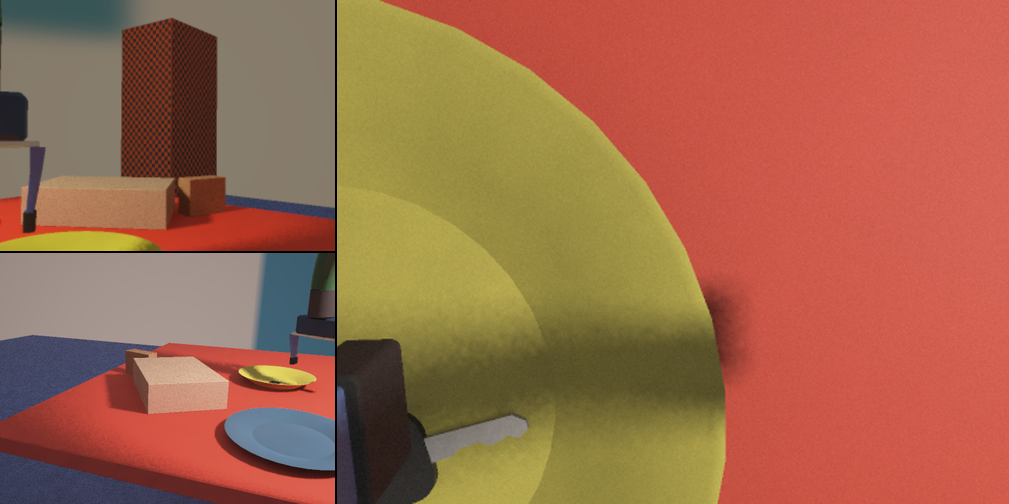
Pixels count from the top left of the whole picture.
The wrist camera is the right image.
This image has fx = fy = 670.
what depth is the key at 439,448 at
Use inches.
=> Approximately 6.8 in.
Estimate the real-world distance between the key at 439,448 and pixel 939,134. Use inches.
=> Roughly 6.0 in in a straight line.
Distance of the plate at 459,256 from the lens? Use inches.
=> Roughly 6.6 in.
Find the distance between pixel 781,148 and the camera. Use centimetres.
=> The camera is 17.1 cm from pixel 781,148.
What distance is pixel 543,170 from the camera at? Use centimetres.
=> 15.3 cm, roughly.
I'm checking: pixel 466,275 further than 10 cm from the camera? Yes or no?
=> Yes
